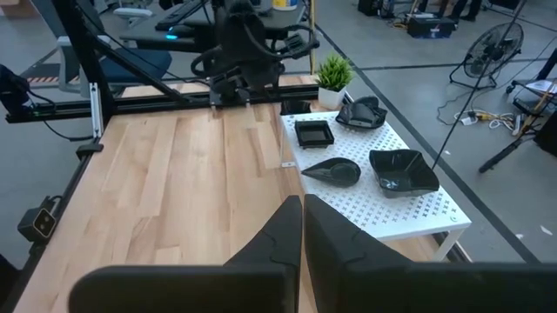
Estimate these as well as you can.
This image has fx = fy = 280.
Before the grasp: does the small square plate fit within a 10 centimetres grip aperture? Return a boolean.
True
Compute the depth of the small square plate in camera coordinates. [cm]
53.7 centimetres, roughly.
